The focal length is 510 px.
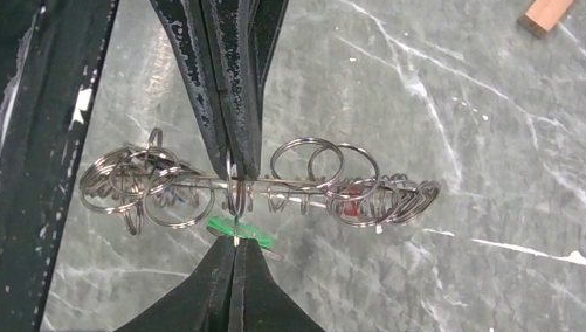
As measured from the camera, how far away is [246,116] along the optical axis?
130mm

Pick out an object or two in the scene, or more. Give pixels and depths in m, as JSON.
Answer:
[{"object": "table", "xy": [452, 295], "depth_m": 0.419}]

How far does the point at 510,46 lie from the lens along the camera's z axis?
44.1 cm

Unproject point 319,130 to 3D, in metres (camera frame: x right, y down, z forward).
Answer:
(0.021, -0.029, 0.426)

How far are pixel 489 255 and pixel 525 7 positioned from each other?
0.21 m

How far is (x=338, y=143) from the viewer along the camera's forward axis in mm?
426

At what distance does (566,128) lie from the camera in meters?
0.44

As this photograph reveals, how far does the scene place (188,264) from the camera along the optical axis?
16.19 inches

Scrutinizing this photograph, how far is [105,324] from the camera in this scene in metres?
0.40

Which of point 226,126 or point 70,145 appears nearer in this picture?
point 226,126

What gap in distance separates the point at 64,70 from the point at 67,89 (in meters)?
0.02

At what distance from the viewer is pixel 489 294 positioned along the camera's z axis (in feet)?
1.38

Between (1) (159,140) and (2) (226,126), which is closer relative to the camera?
(2) (226,126)

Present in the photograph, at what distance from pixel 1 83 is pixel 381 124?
1.053ft

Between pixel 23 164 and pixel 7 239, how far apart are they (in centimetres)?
6.4

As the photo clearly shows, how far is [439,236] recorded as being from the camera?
0.42 m

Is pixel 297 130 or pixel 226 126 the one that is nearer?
pixel 226 126

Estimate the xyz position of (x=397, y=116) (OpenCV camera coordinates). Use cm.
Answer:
(8.5, -4.1, 43.1)
